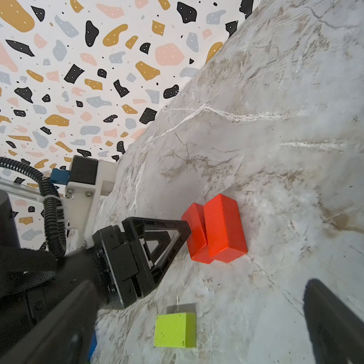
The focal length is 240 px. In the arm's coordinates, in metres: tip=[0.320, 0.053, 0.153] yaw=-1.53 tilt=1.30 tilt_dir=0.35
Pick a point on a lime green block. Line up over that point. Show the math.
Lime green block: pixel (174, 330)
Spot straight below the gripper: (349, 324)
Offset right in the picture ≈ -0.182 m
Offset up in the picture ≈ 0.011 m, ignoring height (the point only appears below the landing spot because of the viewpoint)
Picture right, in the arm's axes = (cos(yaw), sin(yaw)) = (cos(-1.53), sin(-1.53)) = (0.041, -0.999)
Picture up, in the arm's axes = (-sin(yaw), cos(yaw)) = (0.999, 0.041)
Move = offset right × picture right + offset up × picture up = -0.182 × (0.041, -0.999) + 0.011 × (0.999, 0.041) = (0.004, 0.182) m
Goal = tip + move = (0.320, 0.053) + (0.004, 0.182) = (0.324, 0.235) m
Length of the move = √(0.004² + 0.182²) = 0.182 m
Already lined up (within 0.02 m)? 0.182 ≥ 0.02, so no
